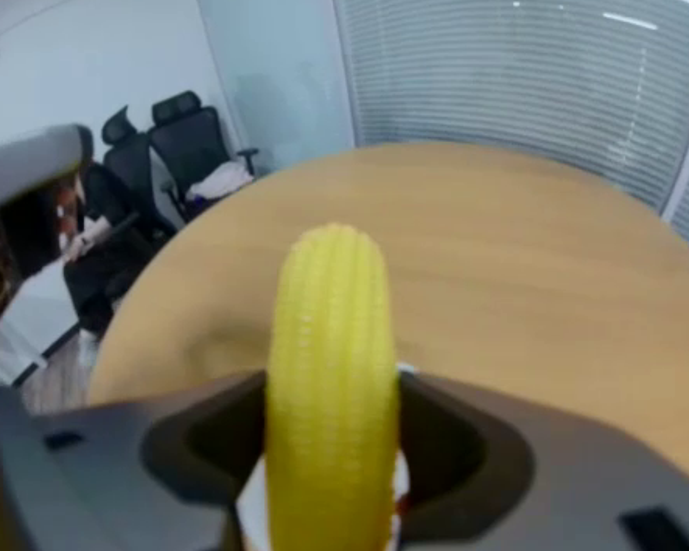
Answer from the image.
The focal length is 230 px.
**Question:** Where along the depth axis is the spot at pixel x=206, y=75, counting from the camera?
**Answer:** approximately 44.3 inches

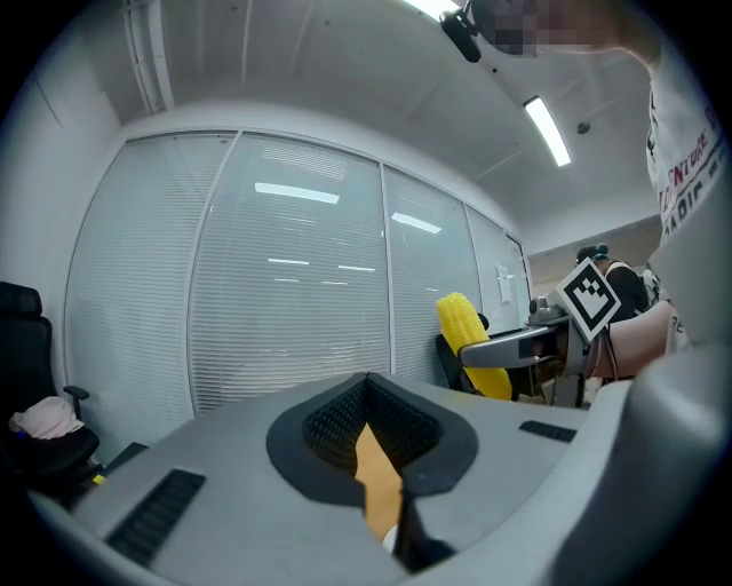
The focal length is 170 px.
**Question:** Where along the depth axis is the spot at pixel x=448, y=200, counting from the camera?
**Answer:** approximately 60.0 inches

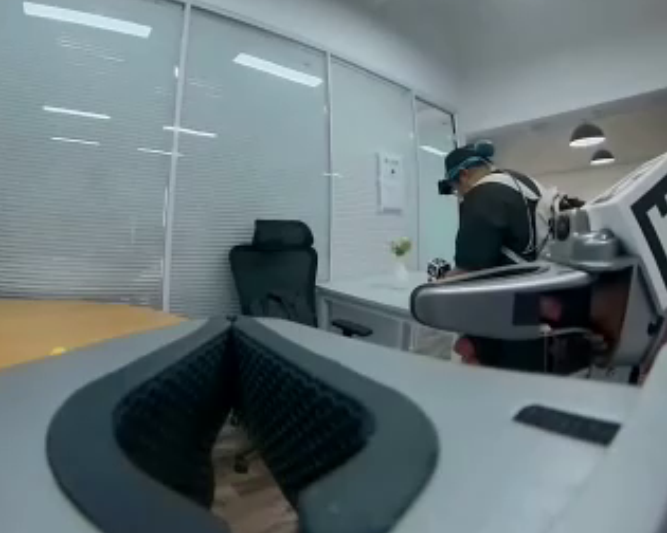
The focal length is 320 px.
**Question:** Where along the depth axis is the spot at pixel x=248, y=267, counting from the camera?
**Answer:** approximately 63.2 inches

